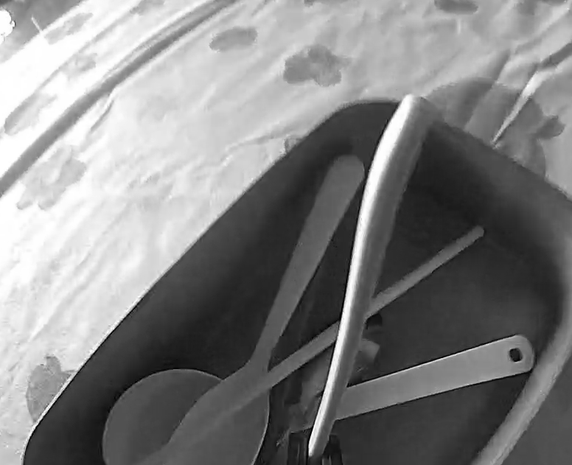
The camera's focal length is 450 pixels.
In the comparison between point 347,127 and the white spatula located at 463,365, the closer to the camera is the white spatula located at 463,365.
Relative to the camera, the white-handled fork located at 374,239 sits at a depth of 83 mm.
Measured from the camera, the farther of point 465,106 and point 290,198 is point 465,106.
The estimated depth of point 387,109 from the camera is 180 mm.
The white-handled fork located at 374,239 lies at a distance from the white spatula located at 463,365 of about 93 mm.
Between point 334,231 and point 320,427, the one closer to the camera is point 320,427.
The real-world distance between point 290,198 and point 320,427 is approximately 101 mm.
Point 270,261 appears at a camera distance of 194 mm.
